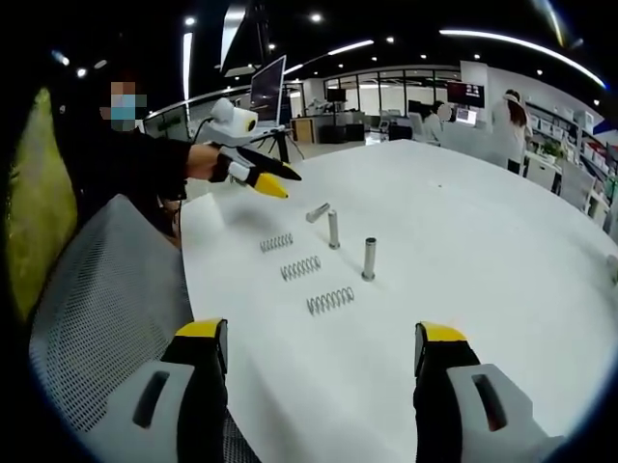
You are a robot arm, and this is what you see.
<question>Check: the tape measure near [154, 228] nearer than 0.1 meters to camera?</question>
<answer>There isn't a tape measure in this view.</answer>
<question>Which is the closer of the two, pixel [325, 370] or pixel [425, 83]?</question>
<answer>The closer one is pixel [325, 370].</answer>
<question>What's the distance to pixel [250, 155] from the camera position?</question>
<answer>Maybe 0.336 meters.</answer>
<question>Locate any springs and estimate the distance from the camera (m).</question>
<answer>[300, 267], 0.276 meters</answer>
